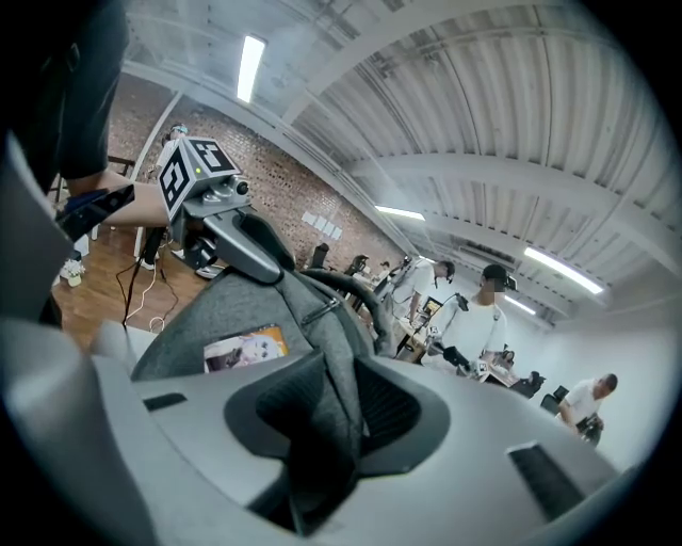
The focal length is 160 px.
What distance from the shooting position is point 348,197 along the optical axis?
3.806 metres

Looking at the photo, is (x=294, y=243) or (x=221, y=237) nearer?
(x=221, y=237)

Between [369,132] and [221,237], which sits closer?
[221,237]

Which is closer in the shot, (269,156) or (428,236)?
(269,156)

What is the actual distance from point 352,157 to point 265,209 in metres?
2.109

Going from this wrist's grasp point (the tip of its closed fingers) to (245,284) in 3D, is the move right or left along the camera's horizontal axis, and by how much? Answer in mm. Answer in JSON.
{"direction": "left", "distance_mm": 91}

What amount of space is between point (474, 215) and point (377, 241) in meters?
3.130

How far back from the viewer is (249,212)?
0.187 m

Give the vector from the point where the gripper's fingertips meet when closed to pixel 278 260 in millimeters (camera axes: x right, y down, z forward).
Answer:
(-66, -66, 80)

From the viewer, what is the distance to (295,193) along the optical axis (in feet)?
10.748

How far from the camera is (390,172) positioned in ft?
7.594

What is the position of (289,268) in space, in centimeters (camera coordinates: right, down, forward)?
(-6.0, -0.4, 18.7)

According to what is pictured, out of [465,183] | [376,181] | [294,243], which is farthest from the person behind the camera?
[294,243]

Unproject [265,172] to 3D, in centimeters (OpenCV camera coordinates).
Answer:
(-146.9, -199.0, 274.9)

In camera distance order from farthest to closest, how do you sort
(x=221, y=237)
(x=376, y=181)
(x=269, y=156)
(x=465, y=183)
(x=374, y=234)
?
(x=374, y=234) → (x=376, y=181) → (x=269, y=156) → (x=465, y=183) → (x=221, y=237)

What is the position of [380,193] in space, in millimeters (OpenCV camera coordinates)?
(1036, -1961, 3728)

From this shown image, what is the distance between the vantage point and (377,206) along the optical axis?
3.394 metres

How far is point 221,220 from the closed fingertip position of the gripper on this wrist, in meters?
0.167

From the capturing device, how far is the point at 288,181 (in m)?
3.071

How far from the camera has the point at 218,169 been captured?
0.471 ft

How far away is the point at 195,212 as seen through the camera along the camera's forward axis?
12.5 cm

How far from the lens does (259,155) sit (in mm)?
2529

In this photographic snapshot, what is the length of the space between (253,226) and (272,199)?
3.488m

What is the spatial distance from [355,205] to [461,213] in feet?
8.140

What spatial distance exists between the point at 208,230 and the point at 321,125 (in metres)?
3.340

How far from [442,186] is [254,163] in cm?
348.2
